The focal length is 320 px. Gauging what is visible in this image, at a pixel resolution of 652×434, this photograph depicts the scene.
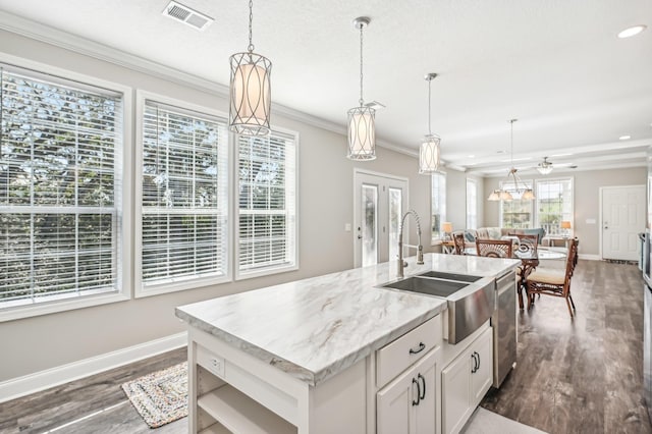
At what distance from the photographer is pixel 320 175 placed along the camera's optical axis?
4531 mm

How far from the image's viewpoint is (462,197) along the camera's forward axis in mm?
8945

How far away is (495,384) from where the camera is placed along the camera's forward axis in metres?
2.29

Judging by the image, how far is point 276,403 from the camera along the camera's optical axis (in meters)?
1.06

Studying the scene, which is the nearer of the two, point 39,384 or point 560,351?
point 39,384

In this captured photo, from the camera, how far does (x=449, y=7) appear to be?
212cm

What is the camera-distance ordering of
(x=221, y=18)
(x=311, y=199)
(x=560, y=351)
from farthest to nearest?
(x=311, y=199), (x=560, y=351), (x=221, y=18)

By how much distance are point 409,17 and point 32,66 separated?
8.97ft

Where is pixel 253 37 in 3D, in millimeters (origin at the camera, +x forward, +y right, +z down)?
(2451, -562, -1387)

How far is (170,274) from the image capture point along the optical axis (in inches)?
120

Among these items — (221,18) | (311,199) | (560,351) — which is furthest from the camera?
(311,199)

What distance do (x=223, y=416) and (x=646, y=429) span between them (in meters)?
2.49

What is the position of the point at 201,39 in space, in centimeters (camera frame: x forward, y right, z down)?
(250, -98, -140)

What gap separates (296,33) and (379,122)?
101 inches

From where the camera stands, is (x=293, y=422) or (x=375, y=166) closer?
(x=293, y=422)

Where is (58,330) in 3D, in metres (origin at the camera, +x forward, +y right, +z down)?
(2.43, -2.04, 0.87)

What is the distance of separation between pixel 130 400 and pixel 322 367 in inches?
80.2

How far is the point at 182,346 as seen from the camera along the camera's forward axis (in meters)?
3.08

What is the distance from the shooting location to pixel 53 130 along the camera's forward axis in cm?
240

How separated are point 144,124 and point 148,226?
3.01ft

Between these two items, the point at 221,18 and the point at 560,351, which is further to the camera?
the point at 560,351

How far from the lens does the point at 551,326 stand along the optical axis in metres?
3.66

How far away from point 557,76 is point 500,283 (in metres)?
2.35
